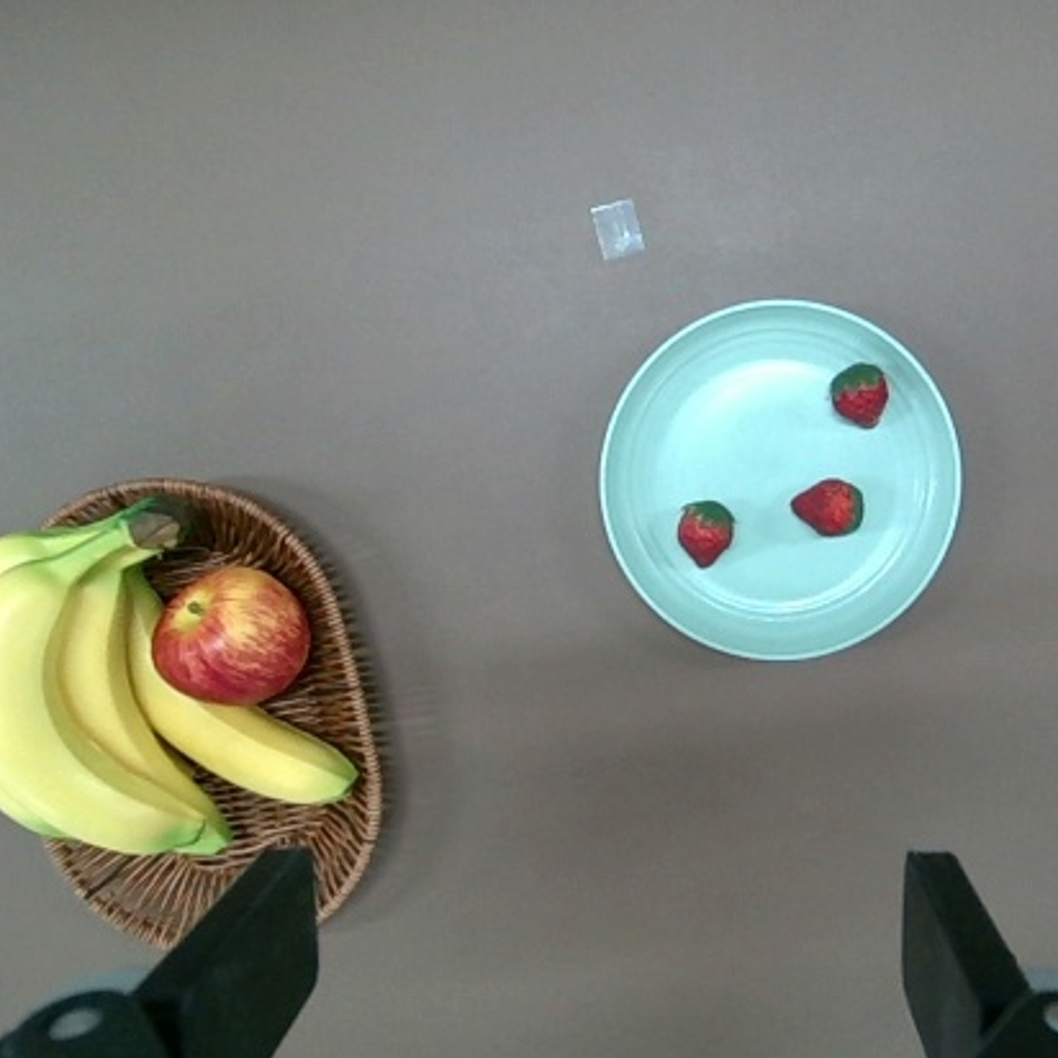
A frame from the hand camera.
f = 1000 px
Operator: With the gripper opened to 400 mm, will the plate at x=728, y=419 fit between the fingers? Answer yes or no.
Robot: Yes
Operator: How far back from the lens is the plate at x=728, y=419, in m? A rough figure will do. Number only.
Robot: 0.56
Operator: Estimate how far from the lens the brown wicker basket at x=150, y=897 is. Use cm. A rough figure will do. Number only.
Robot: 58
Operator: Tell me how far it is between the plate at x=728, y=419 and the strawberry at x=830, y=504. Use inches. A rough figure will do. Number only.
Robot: 3
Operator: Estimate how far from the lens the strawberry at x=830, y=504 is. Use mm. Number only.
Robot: 539
